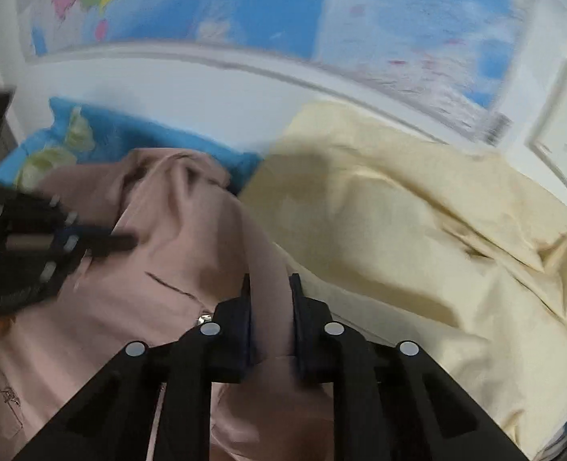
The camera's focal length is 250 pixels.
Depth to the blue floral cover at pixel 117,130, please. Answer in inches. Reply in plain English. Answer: The blue floral cover at pixel 117,130 lies at roughly 11.3 in from the camera.
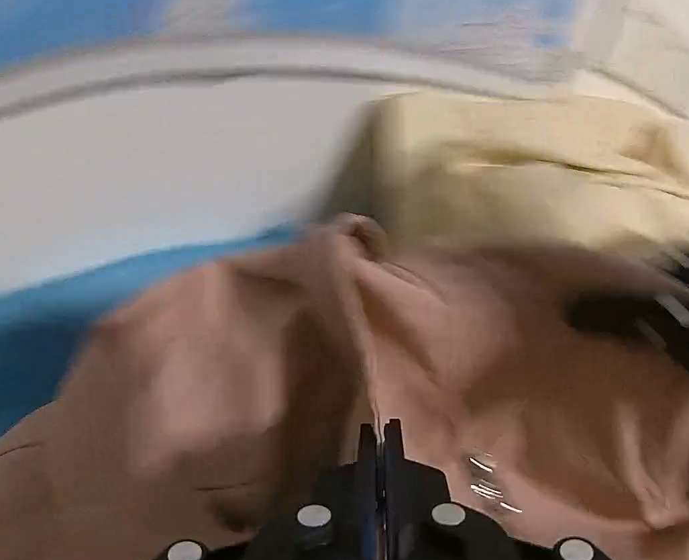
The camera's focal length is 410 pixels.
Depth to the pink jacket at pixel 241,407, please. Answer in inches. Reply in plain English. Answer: The pink jacket at pixel 241,407 lies at roughly 5.5 in from the camera.
